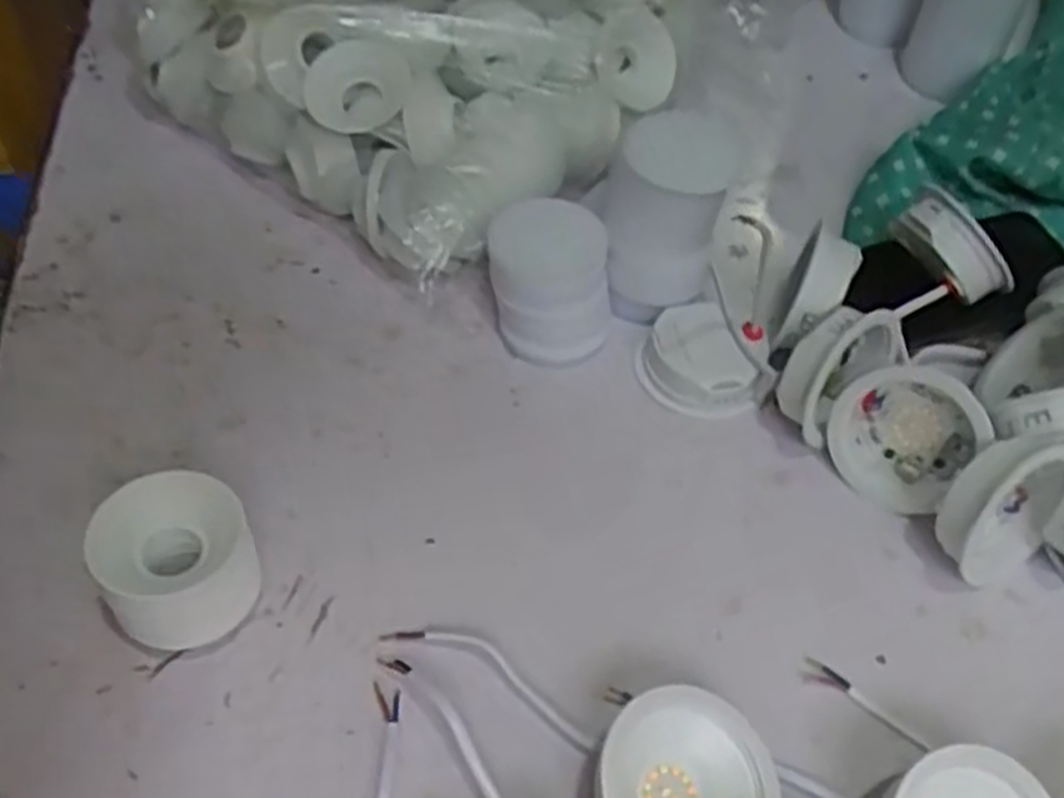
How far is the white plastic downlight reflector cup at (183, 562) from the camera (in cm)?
39.6
